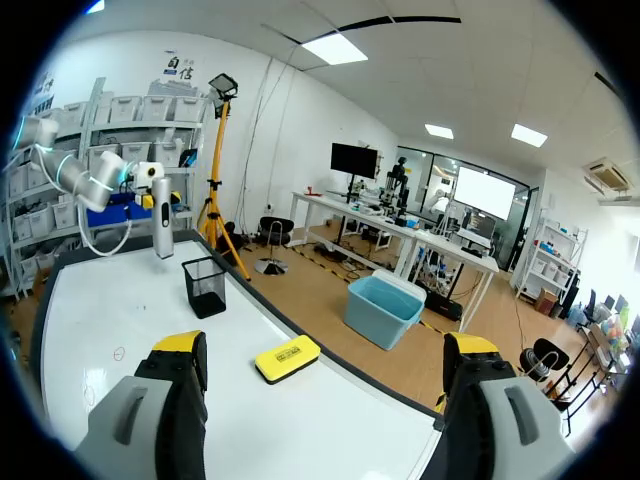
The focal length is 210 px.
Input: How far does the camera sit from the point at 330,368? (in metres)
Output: Roughly 0.325m.
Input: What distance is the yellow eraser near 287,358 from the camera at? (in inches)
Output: Roughly 11.8in.
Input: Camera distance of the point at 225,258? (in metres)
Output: Roughly 1.972m.
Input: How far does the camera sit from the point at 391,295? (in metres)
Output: Roughly 1.613m.
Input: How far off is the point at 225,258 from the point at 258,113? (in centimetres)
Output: Roughly 189.0cm.
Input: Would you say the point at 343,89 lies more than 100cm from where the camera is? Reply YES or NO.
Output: YES.
